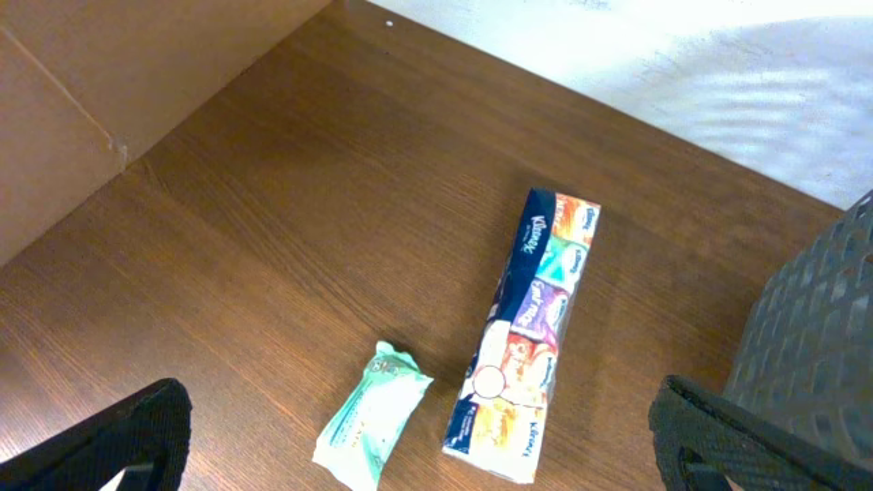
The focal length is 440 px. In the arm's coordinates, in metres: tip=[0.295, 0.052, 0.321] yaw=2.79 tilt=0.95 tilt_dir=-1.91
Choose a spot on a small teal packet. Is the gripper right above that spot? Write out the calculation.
Small teal packet: pixel (359, 437)
Where the gripper would land: (437, 465)
Gap right in the picture ≈ -0.064 m
Gap up in the picture ≈ 0.019 m
Picture right, in the arm's axes = (cos(yaw), sin(yaw)) = (cos(2.79), sin(2.79)) = (-0.939, 0.344)
Picture up, in the arm's axes = (-sin(yaw), cos(yaw)) = (-0.344, -0.939)
Move = gap right * picture right + gap up * picture up = -0.064 * (-0.939, 0.344) + 0.019 * (-0.344, -0.939) = (0.054, -0.040) m
New position = tip + move = (0.295, 0.052) + (0.054, -0.040) = (0.349, 0.012) m
Length of the move = sqrt(0.054^2 + (-0.040)^2) = 0.067 m
Lined up (within 0.02 m)? 0.067 >= 0.02, so no
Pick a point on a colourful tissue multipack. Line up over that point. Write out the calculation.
Colourful tissue multipack: pixel (501, 407)
Where the gripper would land: (437, 465)
Gap right in the picture ≈ 0.051 m
Gap up in the picture ≈ 0.042 m
Picture right, in the arm's axes = (cos(yaw), sin(yaw)) = (cos(2.79), sin(2.79)) = (-0.939, 0.344)
Picture up, in the arm's axes = (-sin(yaw), cos(yaw)) = (-0.344, -0.939)
Move = gap right * picture right + gap up * picture up = 0.051 * (-0.939, 0.344) + 0.042 * (-0.344, -0.939) = (-0.062, -0.022) m
New position = tip + move = (0.295, 0.052) + (-0.062, -0.022) = (0.233, 0.030) m
Length of the move = sqrt((-0.062)^2 + (-0.022)^2) = 0.066 m
Lined up to begin with (within 0.02 m)? 0.066 >= 0.02, so no
